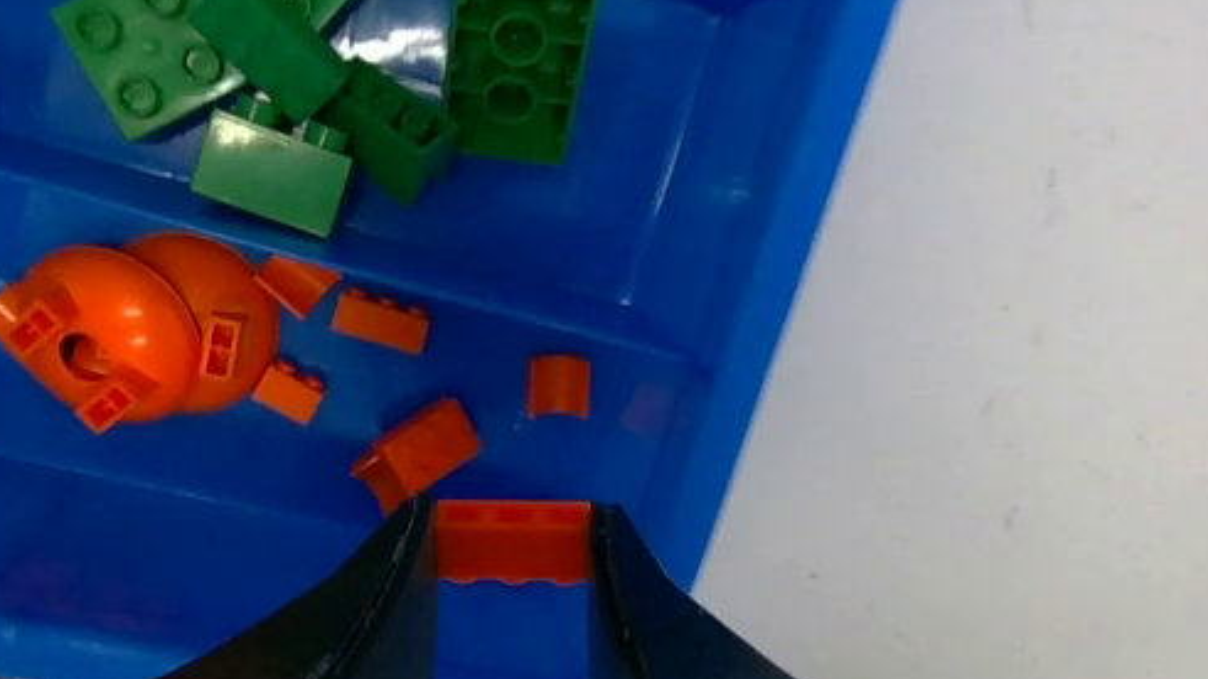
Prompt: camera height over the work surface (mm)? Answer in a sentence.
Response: The lens's height over the work surface is 263 mm.

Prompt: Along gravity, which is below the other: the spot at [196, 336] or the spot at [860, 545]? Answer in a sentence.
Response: Of the spot at [196, 336] and the spot at [860, 545], the spot at [860, 545] is lower.

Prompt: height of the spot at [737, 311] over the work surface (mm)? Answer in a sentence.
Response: Relative to the work surface, the height of the spot at [737, 311] is 83 mm.

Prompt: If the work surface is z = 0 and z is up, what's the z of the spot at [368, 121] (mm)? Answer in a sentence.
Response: The spot at [368, 121] is 28 mm above the work surface.

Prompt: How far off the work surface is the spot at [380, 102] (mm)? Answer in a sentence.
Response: Measured up from the work surface, the spot at [380, 102] is at 24 mm.

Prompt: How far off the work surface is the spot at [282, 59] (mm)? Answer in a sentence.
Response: Measured up from the work surface, the spot at [282, 59] is at 37 mm.

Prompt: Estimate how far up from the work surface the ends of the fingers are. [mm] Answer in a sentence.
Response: To bring its tips level with the work surface, the hand must descend 125 mm.

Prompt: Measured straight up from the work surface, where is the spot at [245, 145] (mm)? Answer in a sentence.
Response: Measured up from the work surface, the spot at [245, 145] is at 37 mm.

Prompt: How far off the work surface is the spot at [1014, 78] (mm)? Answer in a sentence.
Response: Measured up from the work surface, the spot at [1014, 78] is at 0 mm.

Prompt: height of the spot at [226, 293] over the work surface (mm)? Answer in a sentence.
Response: Relative to the work surface, the height of the spot at [226, 293] is 16 mm.

